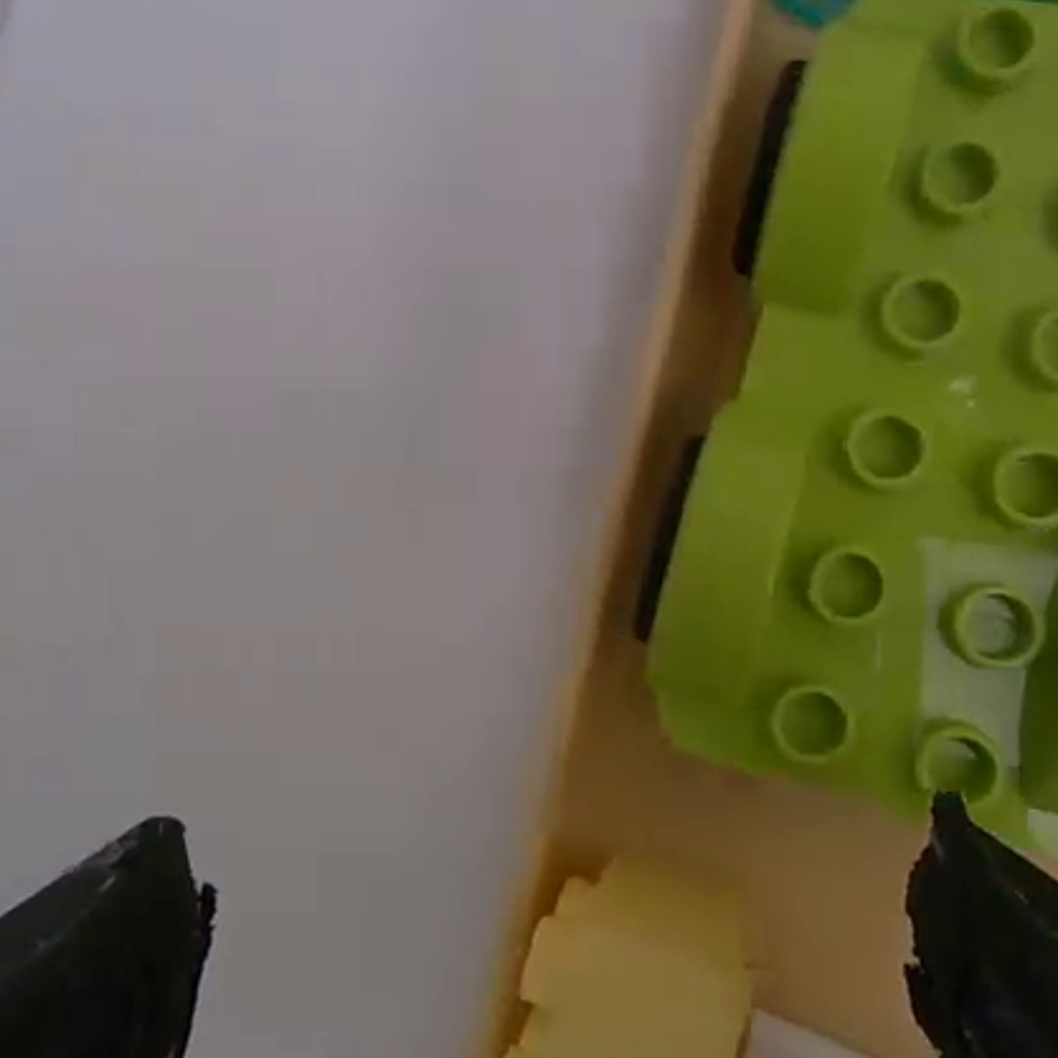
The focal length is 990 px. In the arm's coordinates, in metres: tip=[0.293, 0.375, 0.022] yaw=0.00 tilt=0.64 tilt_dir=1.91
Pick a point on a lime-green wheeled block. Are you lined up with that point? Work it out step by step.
Lime-green wheeled block: pixel (1046, 242)
Spot straight below the gripper: (626, 806)
Error right in the picture ~ 0.054 m
Error up in the picture ~ 0.068 m
Picture right, in the arm's axes = (cos(yaw), sin(yaw)) = (cos(0.00), sin(0.00)) = (1.000, 0.000)
Picture up, in the arm's axes = (-sin(yaw), cos(yaw)) = (0.000, 1.000)
Move = error right * picture right + error up * picture up = 0.054 * (1.000, 0.000) + 0.068 * (0.000, 1.000) = (0.054, 0.068) m
Goal = tip + move = (0.293, 0.375) + (0.054, 0.068) = (0.347, 0.443) m
Length of the move = sqrt(0.054**2 + 0.068**2) = 0.087 m
Lined up (within 0.02 m)? 0.087 >= 0.02, so no
